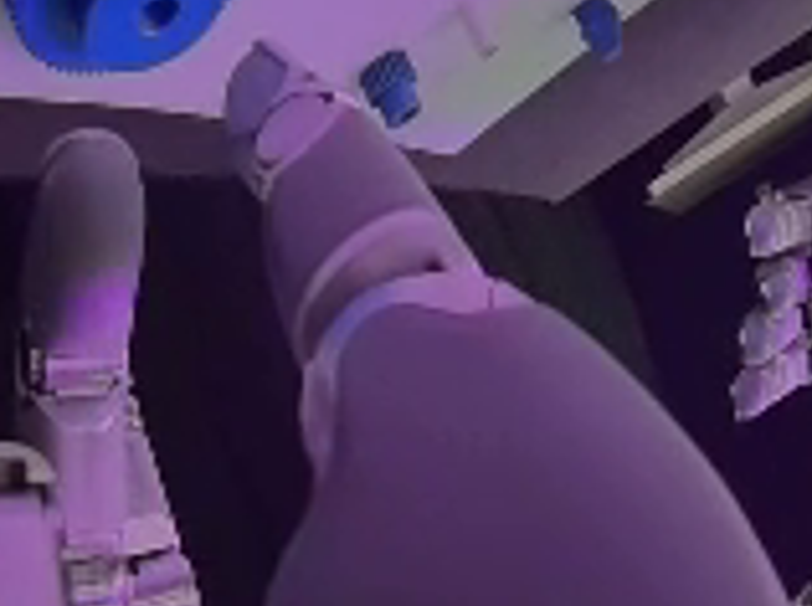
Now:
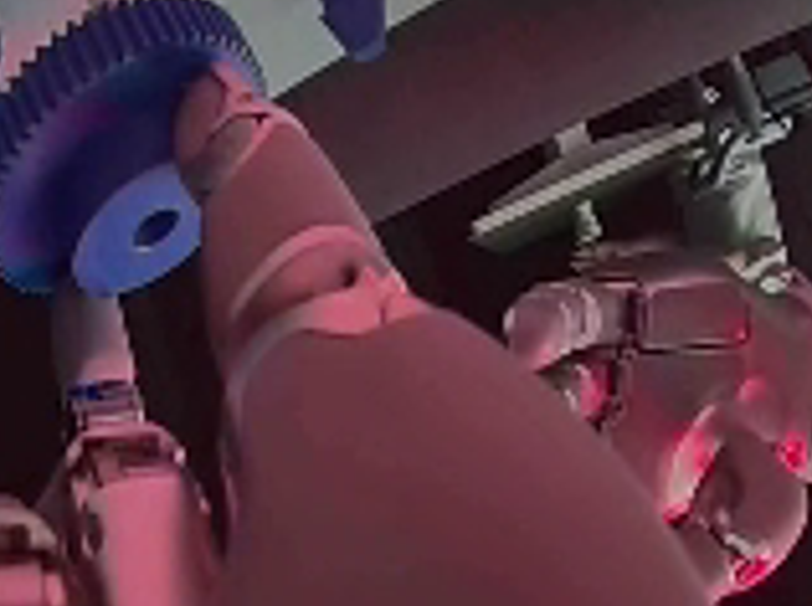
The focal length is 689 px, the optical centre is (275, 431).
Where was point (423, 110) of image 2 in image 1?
[629, 85]
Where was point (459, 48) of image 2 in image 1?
[657, 35]
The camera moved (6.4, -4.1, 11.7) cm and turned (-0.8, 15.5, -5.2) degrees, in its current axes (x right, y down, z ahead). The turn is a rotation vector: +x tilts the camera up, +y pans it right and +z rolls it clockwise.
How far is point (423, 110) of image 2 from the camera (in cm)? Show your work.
In image 1: (629, 85)
Lens distortion: too large to triangulate
Estimated depth ~ 38.7 cm
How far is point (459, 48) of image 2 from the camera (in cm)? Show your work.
In image 1: (657, 35)
Lens distortion: too large to triangulate
Estimated depth ~ 31.0 cm
